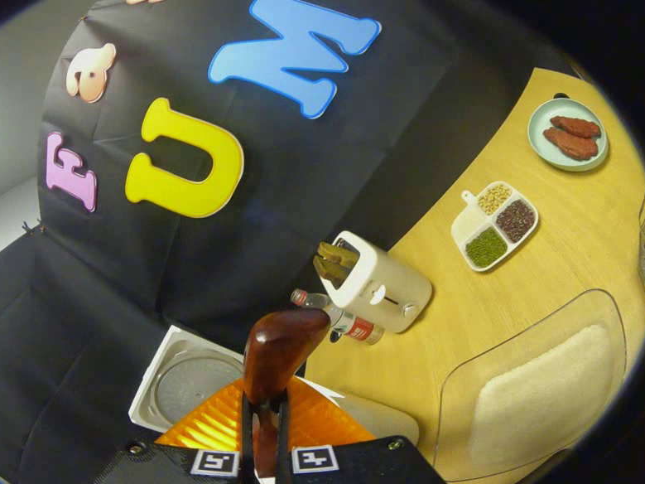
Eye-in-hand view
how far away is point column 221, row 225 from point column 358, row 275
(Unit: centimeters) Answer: 40.8 cm.
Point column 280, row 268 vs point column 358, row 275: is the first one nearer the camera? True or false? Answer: False.
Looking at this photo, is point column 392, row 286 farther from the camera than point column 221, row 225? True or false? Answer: False.
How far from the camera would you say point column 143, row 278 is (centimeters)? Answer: 75.8 cm.
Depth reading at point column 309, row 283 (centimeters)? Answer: 74.8 cm.
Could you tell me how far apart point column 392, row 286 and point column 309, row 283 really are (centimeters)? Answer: 35.6 cm.
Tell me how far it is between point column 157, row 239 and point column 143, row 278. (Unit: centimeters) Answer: 20.5 cm.
